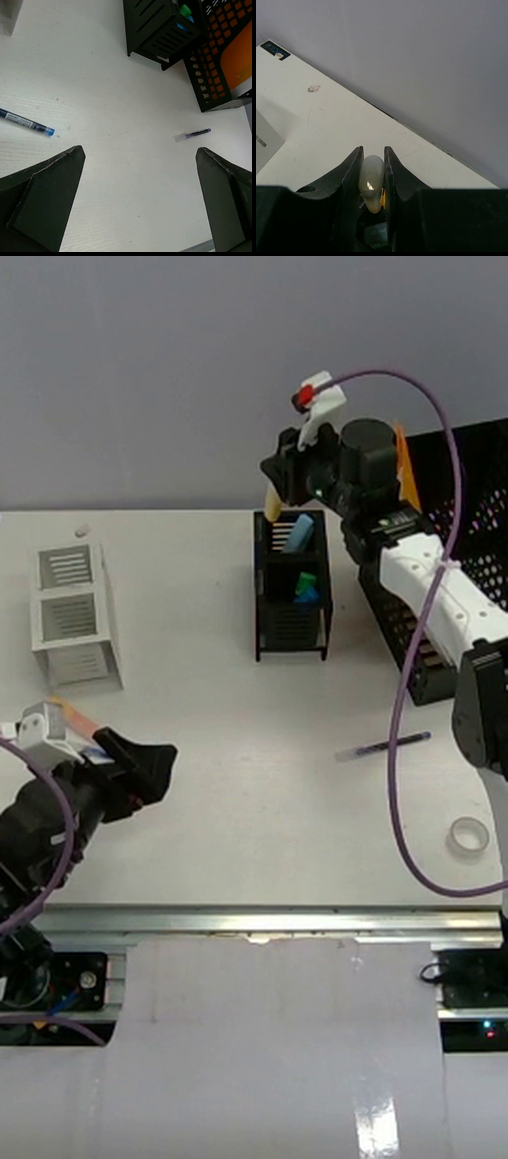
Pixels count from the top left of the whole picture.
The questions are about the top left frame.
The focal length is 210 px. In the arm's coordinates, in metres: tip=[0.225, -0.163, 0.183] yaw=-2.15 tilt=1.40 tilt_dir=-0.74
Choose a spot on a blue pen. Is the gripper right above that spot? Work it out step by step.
Blue pen: at (18, 119)
Spot straight below the gripper: (54, 183)
Error right in the image ≈ -0.061 m
Error up in the image ≈ 0.066 m
Image right, in the arm's axes = (cos(yaw), sin(yaw)) = (cos(-2.15), sin(-2.15)) = (-0.547, -0.837)
Image up, in the arm's axes = (-sin(yaw), cos(yaw)) = (0.837, -0.547)
Move = error right × image right + error up × image up = -0.061 × (-0.547, -0.837) + 0.066 × (0.837, -0.547) = (0.089, 0.015) m
Goal = tip + move = (0.225, -0.163) + (0.089, 0.015) = (0.314, -0.148) m
Distance to move = √(0.089² + 0.015²) = 0.090 m
Lined up (within 0.02 m)? 0.090 ≥ 0.02, so no
